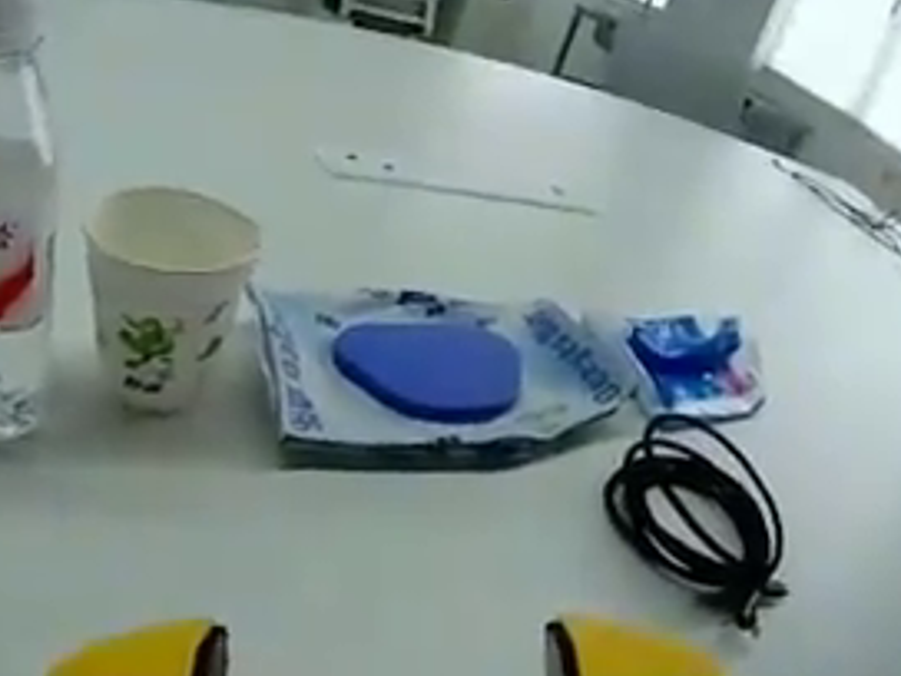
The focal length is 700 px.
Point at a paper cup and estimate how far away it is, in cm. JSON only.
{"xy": [170, 296], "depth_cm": 25.5}
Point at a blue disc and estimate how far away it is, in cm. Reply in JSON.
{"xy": [428, 369], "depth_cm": 36.3}
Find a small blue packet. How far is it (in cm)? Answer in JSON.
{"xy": [693, 362], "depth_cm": 44.6}
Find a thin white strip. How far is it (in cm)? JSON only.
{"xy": [452, 180], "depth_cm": 62.7}
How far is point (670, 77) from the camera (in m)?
3.07
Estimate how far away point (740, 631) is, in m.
0.28
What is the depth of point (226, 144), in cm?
55.0
